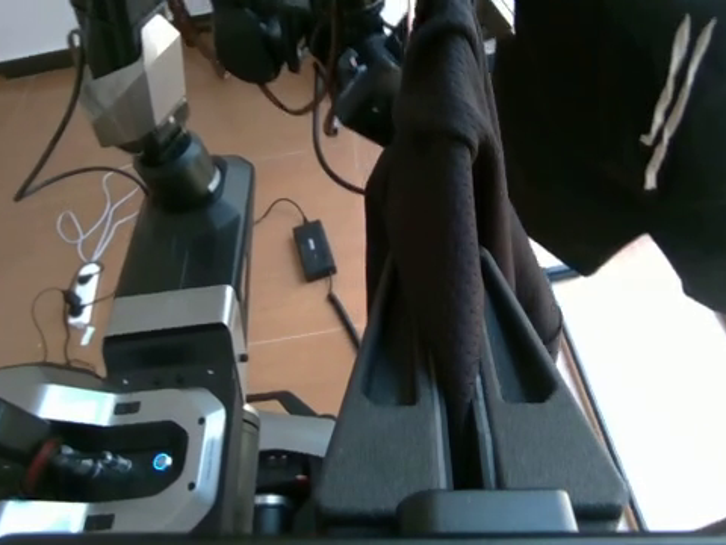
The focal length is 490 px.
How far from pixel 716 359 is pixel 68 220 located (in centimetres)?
224.3

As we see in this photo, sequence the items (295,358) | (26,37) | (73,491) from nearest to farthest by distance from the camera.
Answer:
(73,491) → (295,358) → (26,37)

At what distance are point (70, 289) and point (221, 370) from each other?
1465mm

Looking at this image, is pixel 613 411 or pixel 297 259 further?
pixel 297 259

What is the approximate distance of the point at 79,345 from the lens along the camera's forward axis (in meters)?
1.610

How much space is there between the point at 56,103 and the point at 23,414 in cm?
261.9

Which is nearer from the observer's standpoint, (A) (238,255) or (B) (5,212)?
(A) (238,255)

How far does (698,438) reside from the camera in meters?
1.064

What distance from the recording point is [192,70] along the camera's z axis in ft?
7.983

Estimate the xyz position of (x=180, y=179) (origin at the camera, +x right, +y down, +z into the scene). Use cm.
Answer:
(-21.5, -11.0, 59.4)

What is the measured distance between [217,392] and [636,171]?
52.7 centimetres

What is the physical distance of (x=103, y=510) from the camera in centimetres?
45.3

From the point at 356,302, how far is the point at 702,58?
1.149 m

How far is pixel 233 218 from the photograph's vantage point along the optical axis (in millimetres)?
621

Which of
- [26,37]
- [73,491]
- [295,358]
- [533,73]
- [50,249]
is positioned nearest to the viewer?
[73,491]

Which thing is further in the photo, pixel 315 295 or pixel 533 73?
pixel 315 295

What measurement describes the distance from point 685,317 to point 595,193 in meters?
0.862

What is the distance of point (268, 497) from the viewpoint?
999 millimetres

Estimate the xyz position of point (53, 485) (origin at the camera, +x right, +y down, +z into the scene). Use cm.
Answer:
(-26.9, 18.6, 44.1)

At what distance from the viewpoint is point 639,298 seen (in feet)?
4.225

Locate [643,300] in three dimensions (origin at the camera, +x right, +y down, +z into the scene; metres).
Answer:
(0.779, 0.078, 1.282)

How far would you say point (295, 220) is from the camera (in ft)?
5.677

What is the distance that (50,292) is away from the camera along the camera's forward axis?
1771mm
